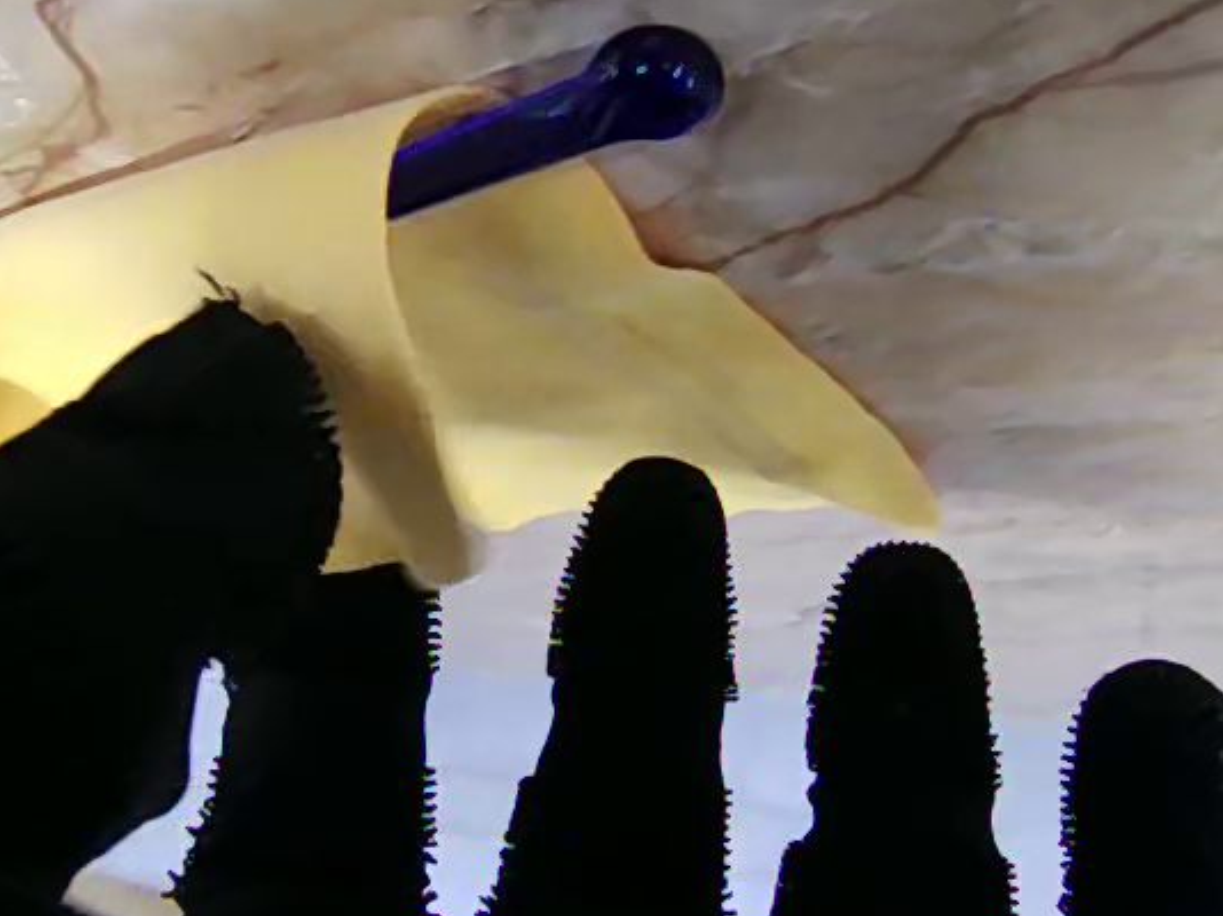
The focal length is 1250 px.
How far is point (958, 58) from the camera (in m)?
0.093
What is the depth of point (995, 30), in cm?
9.0
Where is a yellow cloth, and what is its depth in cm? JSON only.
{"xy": [5, 321], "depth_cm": 15.0}
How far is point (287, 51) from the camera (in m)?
0.108
